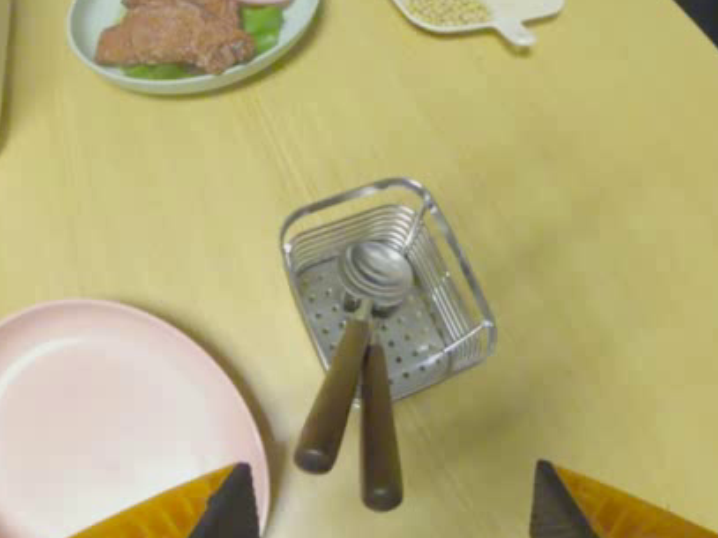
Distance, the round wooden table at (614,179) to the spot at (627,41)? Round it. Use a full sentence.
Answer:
The segment joining the round wooden table at (614,179) and the spot at (627,41) has a length of 7 in.
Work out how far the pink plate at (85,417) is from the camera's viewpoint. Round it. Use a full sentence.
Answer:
From the look of it, the pink plate at (85,417) is 12 in from the camera.
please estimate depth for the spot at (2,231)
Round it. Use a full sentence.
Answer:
The camera is separated from the spot at (2,231) by 13 in.
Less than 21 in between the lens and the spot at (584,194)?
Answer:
yes
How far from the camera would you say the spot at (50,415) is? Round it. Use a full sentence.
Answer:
Along the camera's viewing axis, the spot at (50,415) is 12 in out.
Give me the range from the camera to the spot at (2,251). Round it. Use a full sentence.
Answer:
In this image, the depth of the spot at (2,251) is roughly 13 in.
